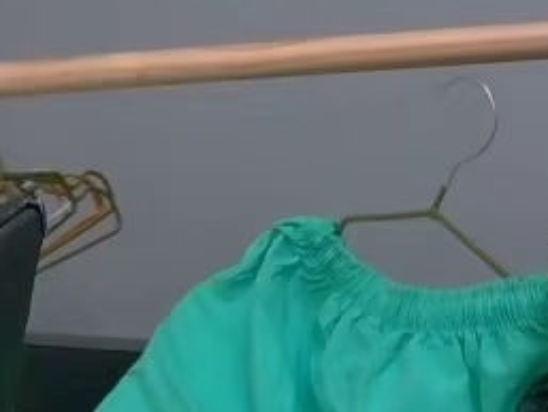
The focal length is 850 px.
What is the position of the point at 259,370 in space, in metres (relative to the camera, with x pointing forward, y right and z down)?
(0.553, -0.011, 0.108)

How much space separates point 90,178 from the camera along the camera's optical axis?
70.8 centimetres

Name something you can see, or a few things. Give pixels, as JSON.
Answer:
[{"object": "wire hanger", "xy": [448, 188]}]

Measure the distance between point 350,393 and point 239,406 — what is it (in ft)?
0.255

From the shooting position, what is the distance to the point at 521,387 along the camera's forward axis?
477 millimetres

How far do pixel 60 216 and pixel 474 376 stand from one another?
385 mm

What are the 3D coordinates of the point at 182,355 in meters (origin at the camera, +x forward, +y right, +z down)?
(0.577, -0.064, 0.103)

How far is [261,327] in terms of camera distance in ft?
1.877

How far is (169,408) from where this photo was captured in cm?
54.5

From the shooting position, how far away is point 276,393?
21.36 inches

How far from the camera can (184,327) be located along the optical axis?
0.596 m

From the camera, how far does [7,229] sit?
0.088 m

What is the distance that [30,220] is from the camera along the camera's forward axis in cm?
9.6
